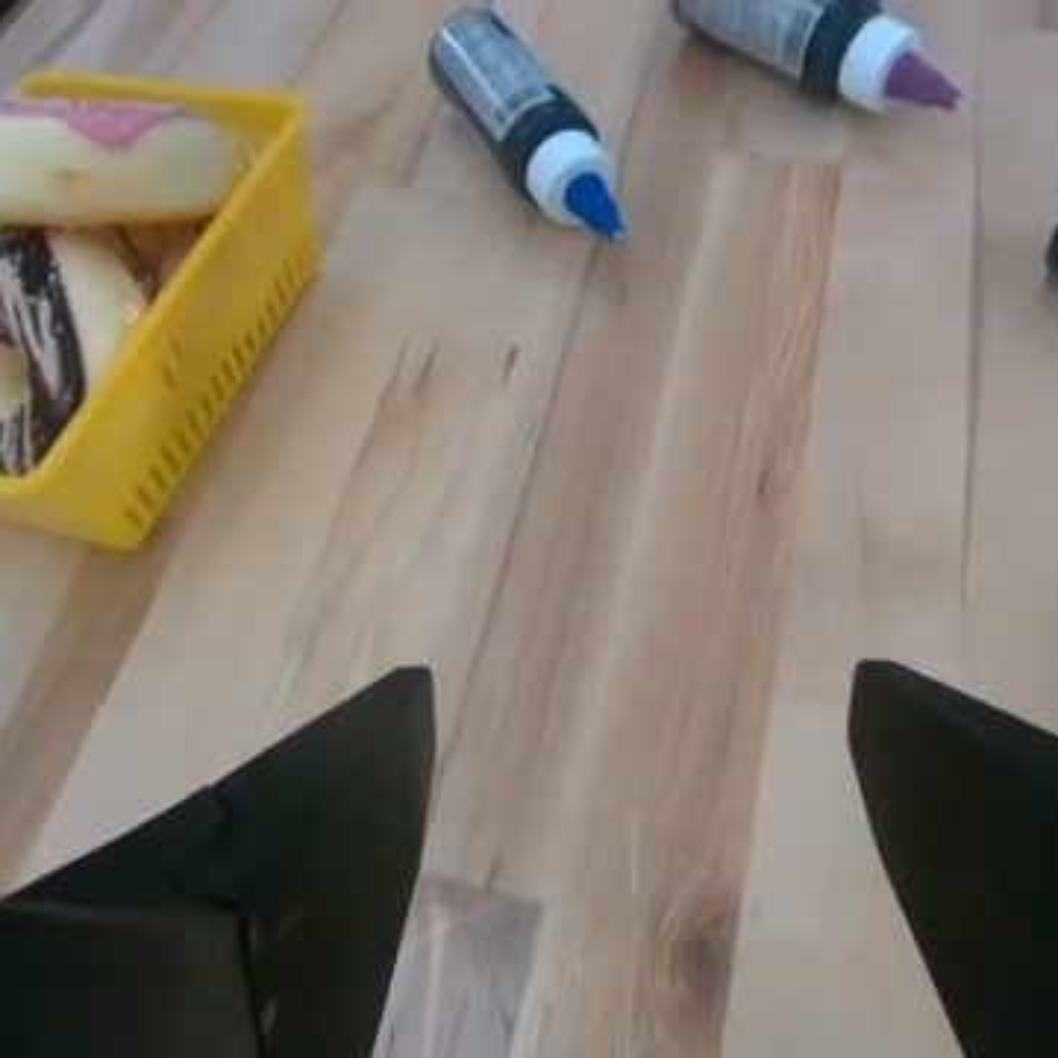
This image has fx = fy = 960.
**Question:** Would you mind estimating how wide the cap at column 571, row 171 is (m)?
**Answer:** about 0.03 metres

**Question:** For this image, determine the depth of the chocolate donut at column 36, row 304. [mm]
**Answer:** about 253 millimetres

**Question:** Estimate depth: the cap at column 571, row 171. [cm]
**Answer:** about 31 centimetres

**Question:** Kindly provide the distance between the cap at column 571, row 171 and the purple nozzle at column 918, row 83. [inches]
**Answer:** about 5 inches

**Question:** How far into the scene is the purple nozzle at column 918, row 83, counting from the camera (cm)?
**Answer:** about 32 centimetres

